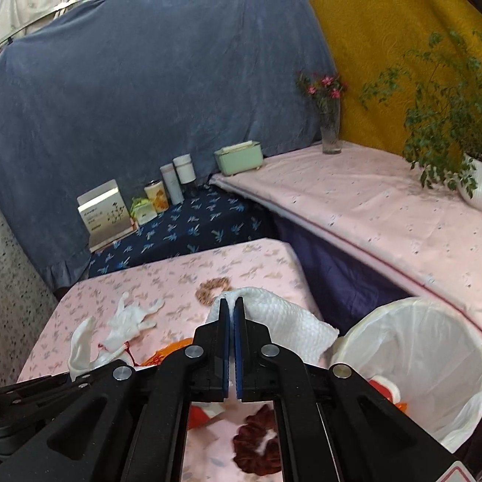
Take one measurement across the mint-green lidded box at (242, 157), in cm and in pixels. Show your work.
Actual size ≈ 19.8 cm
Opposite edges: (217, 164), (262, 152)
Size in pixels = √((262 − 217)² + (164 − 152)²) = 47 px
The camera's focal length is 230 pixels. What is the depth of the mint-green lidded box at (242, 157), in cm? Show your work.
Depth = focal length × actual size / size in pixels = 230 × 19.8 / 47 = 96.9 cm
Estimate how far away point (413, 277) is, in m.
0.288
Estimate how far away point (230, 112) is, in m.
0.949
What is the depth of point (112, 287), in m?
0.545
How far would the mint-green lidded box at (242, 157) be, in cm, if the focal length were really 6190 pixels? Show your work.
Depth = focal length × actual size / size in pixels = 6190 × 19.8 / 47 = 2607.7 cm
